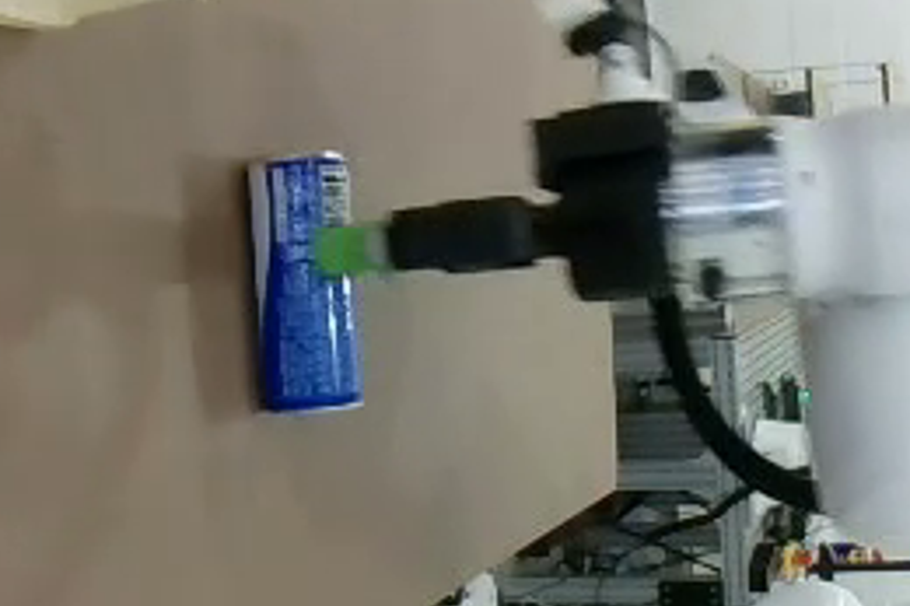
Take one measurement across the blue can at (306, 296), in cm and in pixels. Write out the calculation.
True size ≈ 13.3 cm
Opposite edges: (299, 159), (312, 411)
Apparent size = √((312 − 299)² + (411 − 159)²) = 252 px
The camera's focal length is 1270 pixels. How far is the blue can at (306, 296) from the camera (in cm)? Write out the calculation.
Depth = focal length × true size ÷ apparent size = 1270 × 13.3 ÷ 252 = 67.0 cm
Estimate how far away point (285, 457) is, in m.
0.689
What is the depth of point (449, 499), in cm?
89.6
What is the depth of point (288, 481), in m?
0.695
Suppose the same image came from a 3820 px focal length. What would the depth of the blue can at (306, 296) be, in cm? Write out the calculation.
Depth = focal length × true size ÷ apparent size = 3820 × 13.3 ÷ 252 = 201.6 cm
